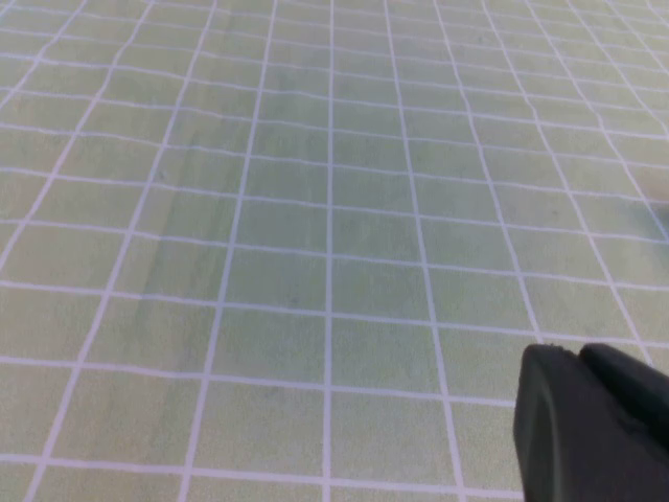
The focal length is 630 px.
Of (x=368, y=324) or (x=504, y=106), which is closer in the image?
(x=368, y=324)

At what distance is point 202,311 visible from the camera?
0.274 meters

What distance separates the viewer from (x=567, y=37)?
56.3 cm

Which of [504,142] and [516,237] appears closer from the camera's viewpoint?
[516,237]

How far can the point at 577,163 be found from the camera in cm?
40.6

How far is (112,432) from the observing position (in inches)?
8.90

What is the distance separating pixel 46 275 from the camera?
0.277 m

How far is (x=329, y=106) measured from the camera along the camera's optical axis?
42.0 cm

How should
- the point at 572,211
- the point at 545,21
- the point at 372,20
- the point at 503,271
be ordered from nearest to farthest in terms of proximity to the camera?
the point at 503,271 < the point at 572,211 < the point at 372,20 < the point at 545,21

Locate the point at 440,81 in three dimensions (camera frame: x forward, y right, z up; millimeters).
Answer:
(468, 81, 132)

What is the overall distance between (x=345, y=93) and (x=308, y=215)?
0.460 ft

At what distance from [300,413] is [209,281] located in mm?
80

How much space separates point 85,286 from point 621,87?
1.407 feet

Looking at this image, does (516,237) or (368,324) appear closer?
(368,324)

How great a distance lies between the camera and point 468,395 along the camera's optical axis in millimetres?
259

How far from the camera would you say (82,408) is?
0.231 metres

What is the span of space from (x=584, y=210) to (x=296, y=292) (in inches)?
7.32

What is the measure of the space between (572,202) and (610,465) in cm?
32.3

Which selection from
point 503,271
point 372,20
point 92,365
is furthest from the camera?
point 372,20

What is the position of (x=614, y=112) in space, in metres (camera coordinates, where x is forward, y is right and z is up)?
(0.466, 0.207, 0.108)

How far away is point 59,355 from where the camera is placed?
248 mm

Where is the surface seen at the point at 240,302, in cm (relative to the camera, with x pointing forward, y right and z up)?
(28.0, -4.0, -1.9)

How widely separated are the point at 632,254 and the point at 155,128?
278 mm
